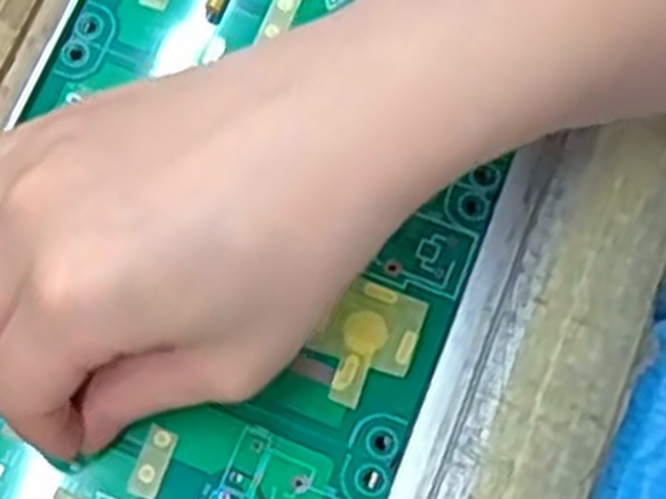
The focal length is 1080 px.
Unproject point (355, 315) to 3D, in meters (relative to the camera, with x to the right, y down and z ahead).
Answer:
(0.006, 0.019, 0.309)

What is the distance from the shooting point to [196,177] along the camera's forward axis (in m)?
0.234

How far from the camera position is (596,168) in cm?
32.1

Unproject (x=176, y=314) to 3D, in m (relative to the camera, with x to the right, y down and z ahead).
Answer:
(-0.033, 0.014, 0.226)

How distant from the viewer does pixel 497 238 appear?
1.041ft

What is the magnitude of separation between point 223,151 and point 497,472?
11.6cm

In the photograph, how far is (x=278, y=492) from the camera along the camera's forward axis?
0.290 metres

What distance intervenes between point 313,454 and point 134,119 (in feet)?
0.349

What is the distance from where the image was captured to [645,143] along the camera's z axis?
32.3 cm

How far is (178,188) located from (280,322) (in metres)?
0.038

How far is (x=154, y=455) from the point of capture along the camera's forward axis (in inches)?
11.38

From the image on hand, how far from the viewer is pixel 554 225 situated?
313 millimetres

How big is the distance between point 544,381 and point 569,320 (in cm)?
1.9

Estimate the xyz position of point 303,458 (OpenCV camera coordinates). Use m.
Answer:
(-0.008, 0.057, 0.294)

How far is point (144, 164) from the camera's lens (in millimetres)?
236

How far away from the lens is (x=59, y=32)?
32.4 centimetres
